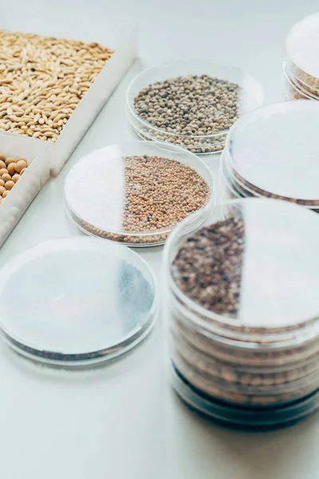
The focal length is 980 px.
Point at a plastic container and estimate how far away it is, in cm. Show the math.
Pixel: (125, 188)
Endpoints: (64, 199), (213, 184)
Span in pixels = √((213 - 64)² + (199 - 184)²) = 150 px
Actual span ≈ 9.1 cm
Depth = focal length × actual span / span in pixels = 980 × 9.1 / 150 = 59.5 cm
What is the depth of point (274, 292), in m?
0.46
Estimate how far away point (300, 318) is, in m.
0.45
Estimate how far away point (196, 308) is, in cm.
45.0
